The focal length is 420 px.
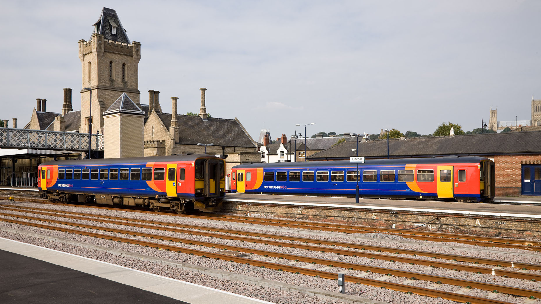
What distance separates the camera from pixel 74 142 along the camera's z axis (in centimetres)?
4478

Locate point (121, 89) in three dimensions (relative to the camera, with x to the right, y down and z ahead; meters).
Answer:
(-21.56, -9.03, 61.19)

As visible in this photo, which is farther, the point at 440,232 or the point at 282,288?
the point at 440,232

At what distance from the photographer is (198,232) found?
16.5 metres

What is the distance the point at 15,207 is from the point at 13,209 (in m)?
1.22

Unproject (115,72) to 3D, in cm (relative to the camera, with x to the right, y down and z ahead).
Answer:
(-2230, -1141, 6091)

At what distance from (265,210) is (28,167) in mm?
56863

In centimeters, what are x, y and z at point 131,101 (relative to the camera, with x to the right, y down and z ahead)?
(-1317, -476, 4009)

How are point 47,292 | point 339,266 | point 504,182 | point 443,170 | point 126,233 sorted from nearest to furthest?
point 47,292
point 339,266
point 126,233
point 443,170
point 504,182

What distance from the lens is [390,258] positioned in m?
11.7

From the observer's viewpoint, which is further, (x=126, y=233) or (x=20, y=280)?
(x=126, y=233)

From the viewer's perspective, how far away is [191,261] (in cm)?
1184

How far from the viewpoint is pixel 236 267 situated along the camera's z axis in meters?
11.1

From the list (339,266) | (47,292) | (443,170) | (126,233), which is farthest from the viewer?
(443,170)

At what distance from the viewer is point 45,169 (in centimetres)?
3291

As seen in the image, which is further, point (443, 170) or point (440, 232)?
point (443, 170)

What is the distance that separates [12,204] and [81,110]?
31.8 m

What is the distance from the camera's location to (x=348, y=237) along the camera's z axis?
15938mm

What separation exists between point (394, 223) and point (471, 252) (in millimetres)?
5953

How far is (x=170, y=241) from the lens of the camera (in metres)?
15.0

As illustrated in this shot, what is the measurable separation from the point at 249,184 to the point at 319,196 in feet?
22.7

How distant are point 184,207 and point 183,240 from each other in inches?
351

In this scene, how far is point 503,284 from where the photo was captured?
9.51 meters
